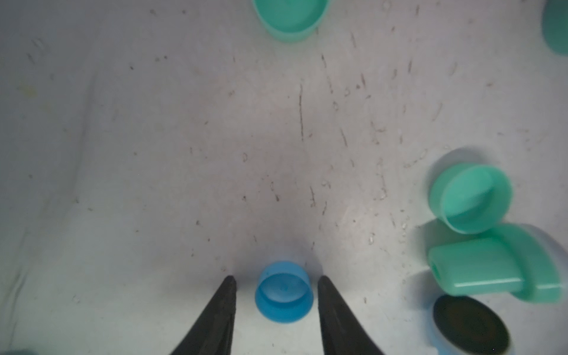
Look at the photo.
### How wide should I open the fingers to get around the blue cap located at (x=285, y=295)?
2.7cm

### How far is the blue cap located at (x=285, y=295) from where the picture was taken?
9.6cm

